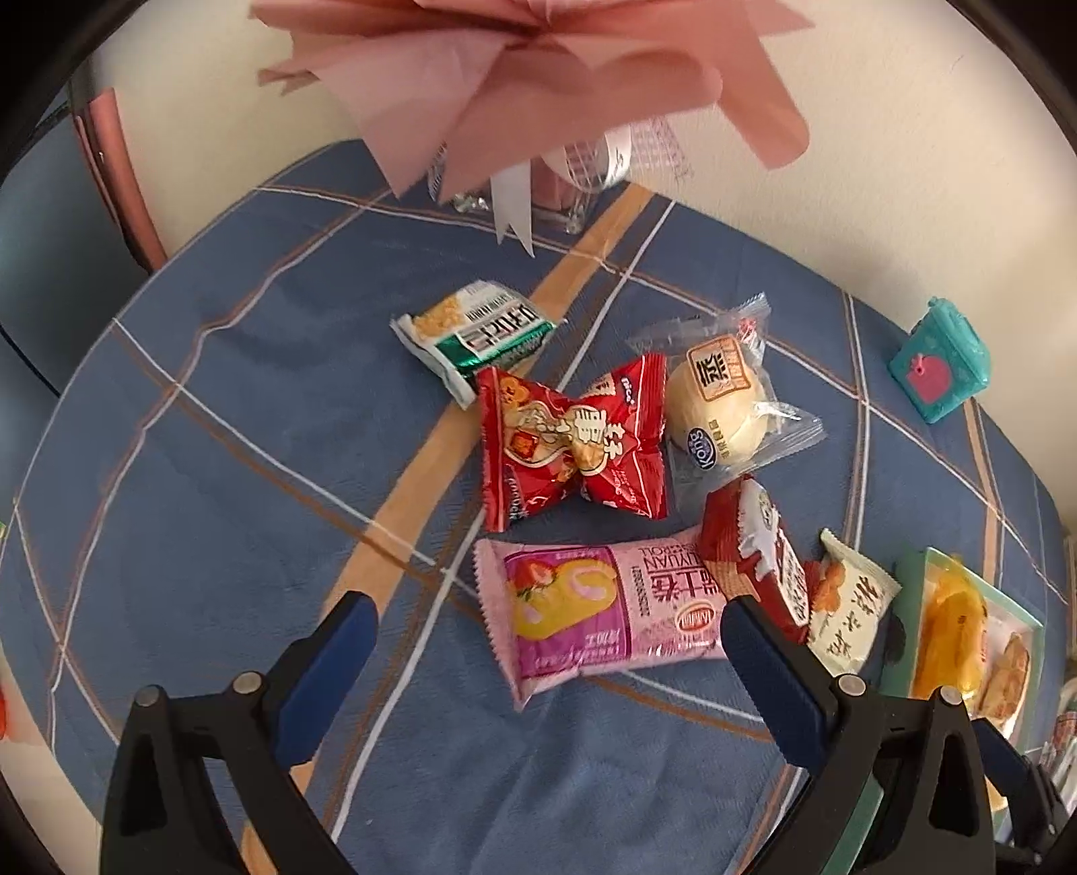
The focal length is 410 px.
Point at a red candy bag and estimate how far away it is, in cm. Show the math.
Position in the image: (547, 445)
Opposite edges: (482, 450), (661, 435)
Apparent size = sqrt((661 - 482)^2 + (450 - 435)^2) = 180 px
Physical size: about 7.8 cm
Distance from the camera = focal length * physical size / apparent size = 410 * 7.8 / 180 = 17.8 cm
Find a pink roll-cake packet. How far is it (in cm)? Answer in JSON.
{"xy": [566, 612], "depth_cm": 13.5}
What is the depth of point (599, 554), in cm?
15.0
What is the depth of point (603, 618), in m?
0.135
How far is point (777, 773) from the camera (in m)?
0.140
